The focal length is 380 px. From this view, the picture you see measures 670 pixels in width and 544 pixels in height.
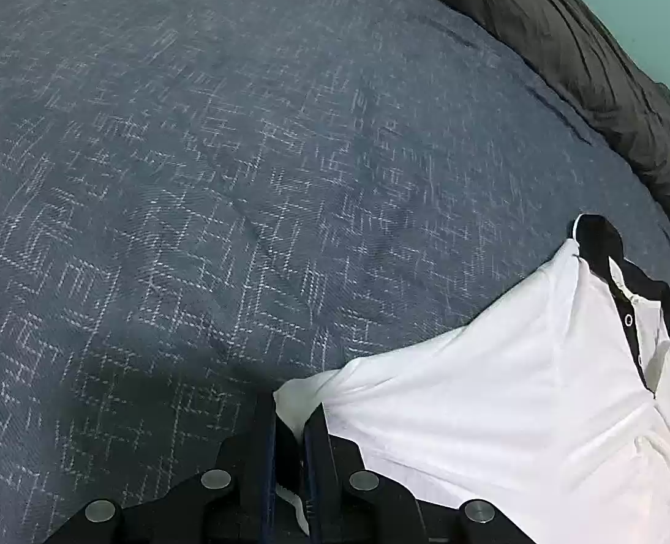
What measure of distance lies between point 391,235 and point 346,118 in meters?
0.09

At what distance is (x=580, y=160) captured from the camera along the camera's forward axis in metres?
0.50

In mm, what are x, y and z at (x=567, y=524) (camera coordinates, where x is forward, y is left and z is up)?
(156, -147, -143)

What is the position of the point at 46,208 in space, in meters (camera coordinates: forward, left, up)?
(0.124, 0.120, 0.030)

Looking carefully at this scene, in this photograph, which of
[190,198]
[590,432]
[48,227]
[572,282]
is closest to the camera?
[48,227]

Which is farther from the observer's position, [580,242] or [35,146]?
[580,242]

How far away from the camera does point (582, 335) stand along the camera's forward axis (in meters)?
0.23

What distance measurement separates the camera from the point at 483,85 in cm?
39.7

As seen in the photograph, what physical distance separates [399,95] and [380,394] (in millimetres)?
238

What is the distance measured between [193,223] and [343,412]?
0.10 meters

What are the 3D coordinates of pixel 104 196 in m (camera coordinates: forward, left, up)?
(0.139, 0.098, 0.035)

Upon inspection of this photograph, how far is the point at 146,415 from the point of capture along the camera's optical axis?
113mm

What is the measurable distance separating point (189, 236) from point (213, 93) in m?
0.10

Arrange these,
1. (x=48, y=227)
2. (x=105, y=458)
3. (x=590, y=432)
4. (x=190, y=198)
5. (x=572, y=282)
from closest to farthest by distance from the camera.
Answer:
(x=105, y=458) → (x=48, y=227) → (x=190, y=198) → (x=590, y=432) → (x=572, y=282)

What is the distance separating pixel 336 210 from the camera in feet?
0.64

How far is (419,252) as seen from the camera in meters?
0.21

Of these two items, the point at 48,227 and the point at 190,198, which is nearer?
the point at 48,227

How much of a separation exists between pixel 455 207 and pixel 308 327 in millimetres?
146

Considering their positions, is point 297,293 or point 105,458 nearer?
point 105,458

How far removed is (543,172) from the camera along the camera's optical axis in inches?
14.61

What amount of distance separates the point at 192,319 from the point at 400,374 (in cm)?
9.0

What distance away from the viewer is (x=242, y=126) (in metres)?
0.19

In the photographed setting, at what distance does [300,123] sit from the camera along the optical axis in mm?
212
